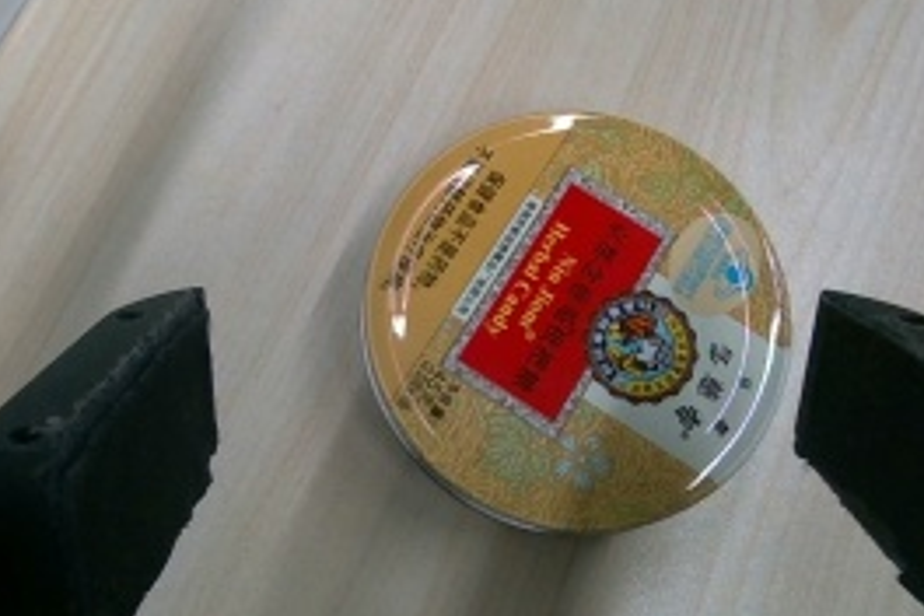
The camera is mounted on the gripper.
(1) camera to the tabletop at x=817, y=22 distance pls
Measure in inches. No need to be exact.
Solution: That's 7 inches.
(2) Before I do anything, I need to know how wide the round candy tin is. Measure in inches. No need to be exact.
Solution: It's about 3 inches across.
(3) Give me the range from the camera to the round candy tin. Measure in inches. No need to be exact.
Solution: 5 inches, roughly.
